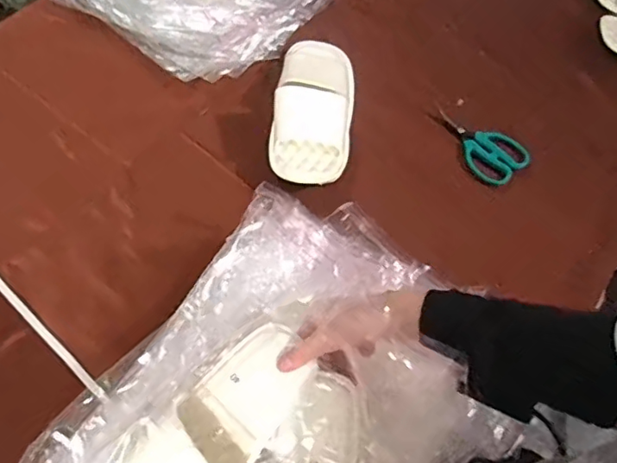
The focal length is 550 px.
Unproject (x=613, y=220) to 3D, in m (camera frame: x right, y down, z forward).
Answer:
(0.427, -0.015, 0.750)

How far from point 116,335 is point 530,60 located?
0.734m

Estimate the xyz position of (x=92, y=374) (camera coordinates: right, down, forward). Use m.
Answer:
(-0.242, 0.161, 0.638)

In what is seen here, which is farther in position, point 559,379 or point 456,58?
point 456,58

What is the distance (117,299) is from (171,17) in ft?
1.531

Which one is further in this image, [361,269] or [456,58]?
[456,58]

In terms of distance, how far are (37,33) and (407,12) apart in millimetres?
598

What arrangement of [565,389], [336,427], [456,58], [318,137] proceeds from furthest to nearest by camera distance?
[456,58], [318,137], [336,427], [565,389]

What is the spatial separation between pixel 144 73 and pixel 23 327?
0.410 meters

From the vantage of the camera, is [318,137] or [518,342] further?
[318,137]

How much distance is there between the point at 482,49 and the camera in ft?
2.895

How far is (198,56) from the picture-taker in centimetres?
87.6

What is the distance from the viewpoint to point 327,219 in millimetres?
646

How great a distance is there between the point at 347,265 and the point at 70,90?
51.8 cm

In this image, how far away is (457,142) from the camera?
0.802m

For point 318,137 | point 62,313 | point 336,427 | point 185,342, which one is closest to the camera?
point 336,427

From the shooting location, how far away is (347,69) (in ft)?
2.757

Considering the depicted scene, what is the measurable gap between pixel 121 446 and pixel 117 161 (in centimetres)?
40.1

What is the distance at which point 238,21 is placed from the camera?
0.905m

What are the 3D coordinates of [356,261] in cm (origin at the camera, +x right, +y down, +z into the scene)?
(5.6, 3.4, 62.5)

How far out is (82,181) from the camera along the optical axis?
763mm

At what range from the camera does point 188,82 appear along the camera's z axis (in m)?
0.845

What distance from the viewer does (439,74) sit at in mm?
856
